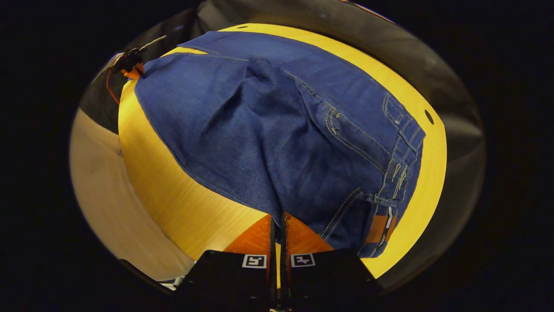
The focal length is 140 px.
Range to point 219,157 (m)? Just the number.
0.141
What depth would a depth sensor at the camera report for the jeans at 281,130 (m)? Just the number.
0.147
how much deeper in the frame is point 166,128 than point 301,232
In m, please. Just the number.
0.050
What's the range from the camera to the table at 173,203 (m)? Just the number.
0.128
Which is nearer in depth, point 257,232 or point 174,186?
point 257,232
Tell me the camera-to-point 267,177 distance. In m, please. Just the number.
0.137
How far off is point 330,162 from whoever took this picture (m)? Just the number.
0.141
